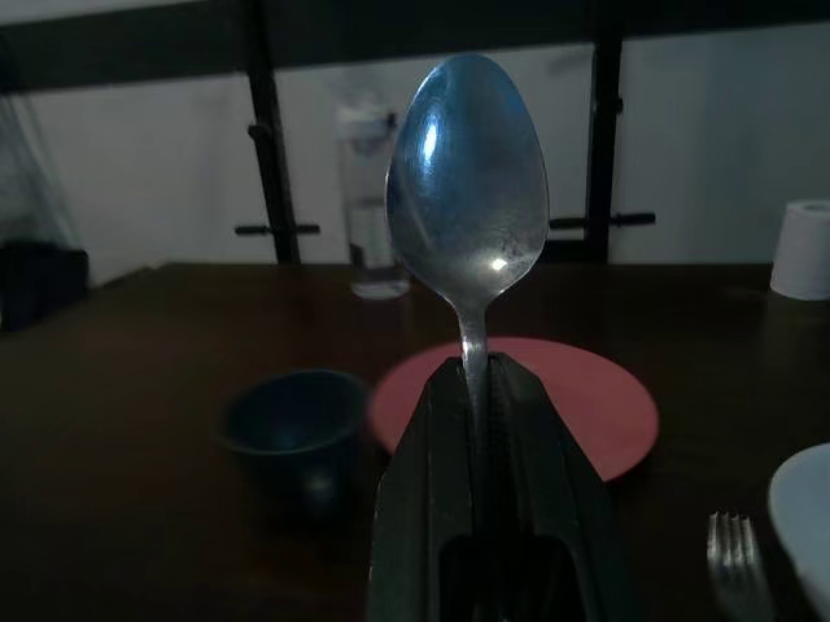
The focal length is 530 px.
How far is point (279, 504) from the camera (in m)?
0.323
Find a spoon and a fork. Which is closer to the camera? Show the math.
Spoon: pixel (467, 196), depth ≈ 12.4 cm
Fork: pixel (737, 565), depth ≈ 27.2 cm
Depths: 12.4 < 27.2
Closer: spoon
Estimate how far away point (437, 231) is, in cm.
12.5
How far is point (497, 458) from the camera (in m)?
0.087
